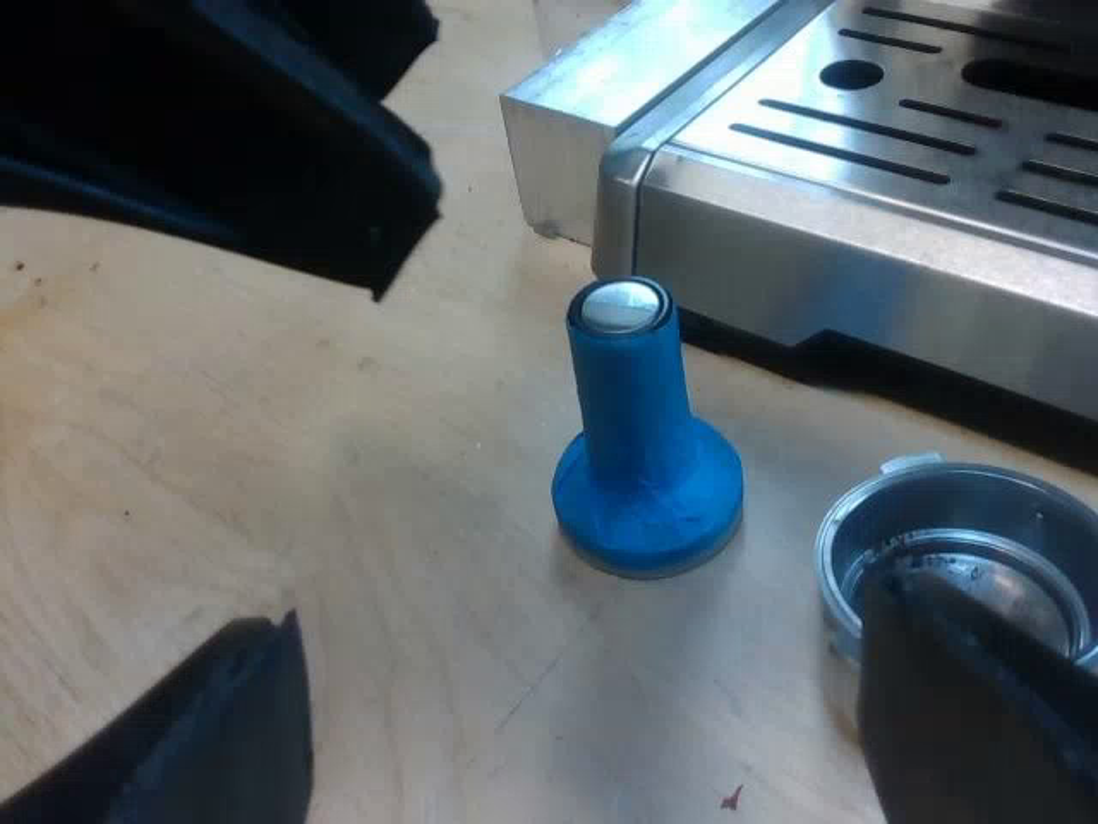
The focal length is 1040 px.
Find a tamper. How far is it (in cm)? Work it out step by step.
Position in the image: (644, 438)
Edges: (647, 280), (647, 577)
Size in pixels = 577 − 280 = 297 px
Real size ≈ 7.6 cm
Depth = focal length × real size / size in pixels = 1040 × 7.6 / 297 = 26.6 cm
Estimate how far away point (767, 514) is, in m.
0.28
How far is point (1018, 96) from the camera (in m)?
0.30
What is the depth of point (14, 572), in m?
0.31
